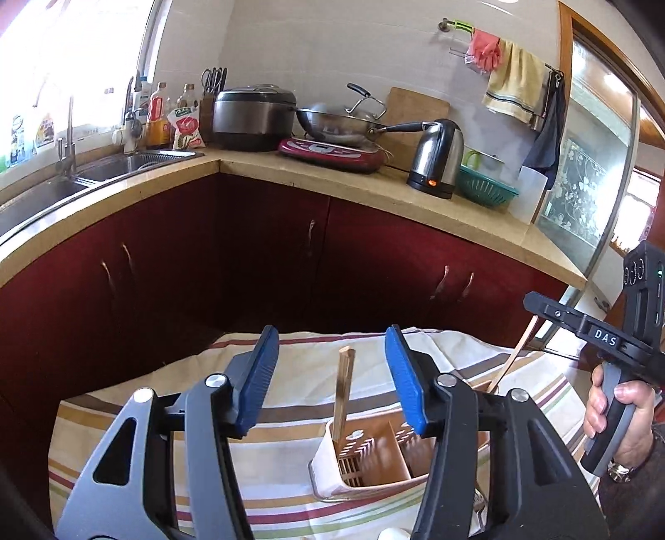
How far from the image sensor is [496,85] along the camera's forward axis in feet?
2.205

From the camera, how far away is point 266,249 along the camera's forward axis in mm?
747

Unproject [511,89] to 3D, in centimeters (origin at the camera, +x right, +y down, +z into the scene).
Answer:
(69.5, -69.6, 62.9)

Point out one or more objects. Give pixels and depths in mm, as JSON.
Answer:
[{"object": "white-and-brown utensil caddy", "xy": [365, 460], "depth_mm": 229}, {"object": "striped cloth", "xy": [291, 420], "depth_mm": 296}]

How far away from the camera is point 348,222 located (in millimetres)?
629

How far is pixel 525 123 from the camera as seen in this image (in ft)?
2.371

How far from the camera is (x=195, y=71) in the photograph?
0.869 m

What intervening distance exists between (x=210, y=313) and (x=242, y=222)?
369 mm

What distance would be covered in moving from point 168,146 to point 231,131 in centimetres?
28.0

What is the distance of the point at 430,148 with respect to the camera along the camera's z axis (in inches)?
24.43

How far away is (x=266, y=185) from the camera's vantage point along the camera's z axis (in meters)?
0.646

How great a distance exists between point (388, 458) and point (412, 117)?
1096mm

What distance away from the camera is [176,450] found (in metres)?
0.208

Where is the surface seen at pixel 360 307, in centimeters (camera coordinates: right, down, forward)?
(7.9, 11.5, 74.0)

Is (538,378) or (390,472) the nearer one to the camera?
(390,472)

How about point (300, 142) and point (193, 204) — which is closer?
point (193, 204)

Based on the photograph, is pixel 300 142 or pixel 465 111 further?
pixel 465 111

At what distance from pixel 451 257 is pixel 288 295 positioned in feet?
1.638
